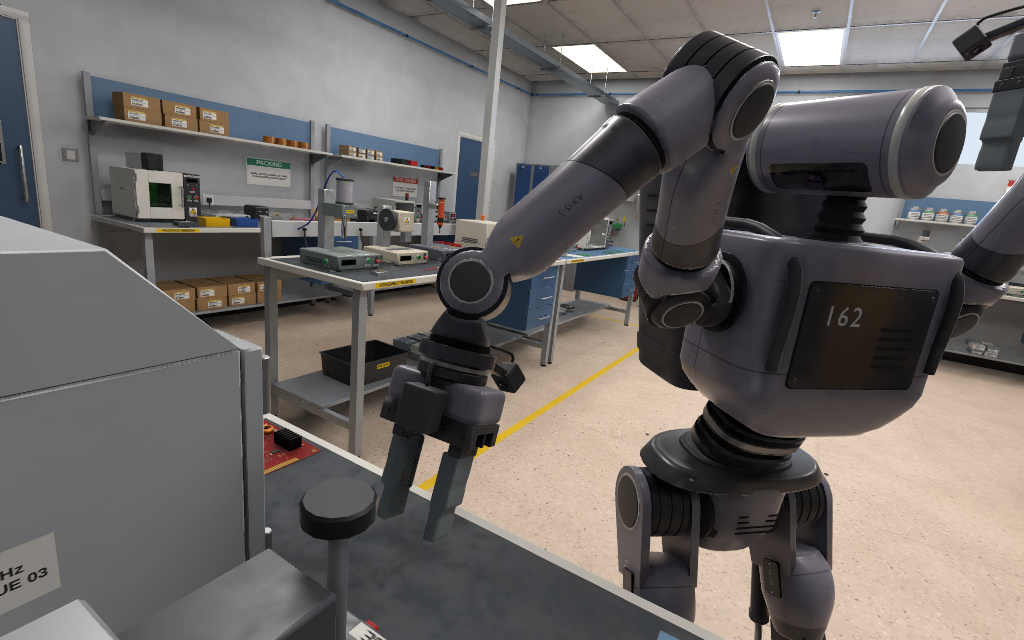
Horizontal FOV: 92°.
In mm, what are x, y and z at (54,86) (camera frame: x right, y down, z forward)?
(-2909, -1484, 3165)

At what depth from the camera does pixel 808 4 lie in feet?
13.516

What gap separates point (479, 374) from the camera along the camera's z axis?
0.427m

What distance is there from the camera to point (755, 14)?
4.425 m

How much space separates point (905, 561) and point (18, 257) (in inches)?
109.59

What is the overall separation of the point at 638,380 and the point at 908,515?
1.813 m

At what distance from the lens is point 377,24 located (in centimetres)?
513.5

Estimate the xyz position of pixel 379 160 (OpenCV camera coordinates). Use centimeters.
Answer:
(-138.8, -167.1, 521.5)

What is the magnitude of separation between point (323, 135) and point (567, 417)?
12.206 ft

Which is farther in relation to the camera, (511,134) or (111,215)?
(511,134)

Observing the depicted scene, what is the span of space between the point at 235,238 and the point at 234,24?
1.704 m

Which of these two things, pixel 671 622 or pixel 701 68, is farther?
pixel 671 622

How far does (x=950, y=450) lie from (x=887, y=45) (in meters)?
3.929

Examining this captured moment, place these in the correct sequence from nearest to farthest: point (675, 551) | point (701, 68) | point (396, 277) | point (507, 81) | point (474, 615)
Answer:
point (701, 68) < point (474, 615) < point (675, 551) < point (396, 277) < point (507, 81)

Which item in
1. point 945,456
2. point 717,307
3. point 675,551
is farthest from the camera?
point 945,456

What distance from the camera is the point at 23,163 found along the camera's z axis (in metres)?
3.087

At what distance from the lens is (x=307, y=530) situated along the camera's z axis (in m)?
0.228

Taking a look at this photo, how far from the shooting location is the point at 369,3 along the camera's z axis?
5.001 metres

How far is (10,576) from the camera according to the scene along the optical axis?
292 millimetres

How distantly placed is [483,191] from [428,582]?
3.751 metres

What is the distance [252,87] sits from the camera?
4205 millimetres

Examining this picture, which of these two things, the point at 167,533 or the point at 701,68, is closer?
the point at 167,533

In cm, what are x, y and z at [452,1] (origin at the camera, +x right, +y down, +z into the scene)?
(-46.9, -251.3, 392.8)
